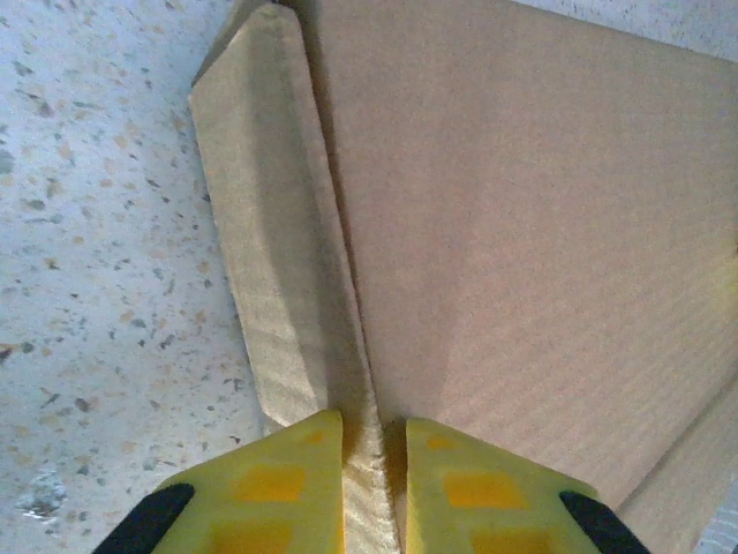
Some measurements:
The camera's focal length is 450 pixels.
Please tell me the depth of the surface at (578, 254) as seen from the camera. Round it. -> ~14 cm
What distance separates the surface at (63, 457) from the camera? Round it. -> ~10 cm
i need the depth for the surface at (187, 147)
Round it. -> ~11 cm
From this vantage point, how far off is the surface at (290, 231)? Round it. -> ~9 cm
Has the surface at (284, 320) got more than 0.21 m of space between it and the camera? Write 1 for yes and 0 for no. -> 0
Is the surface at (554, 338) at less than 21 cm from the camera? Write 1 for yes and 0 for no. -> 1
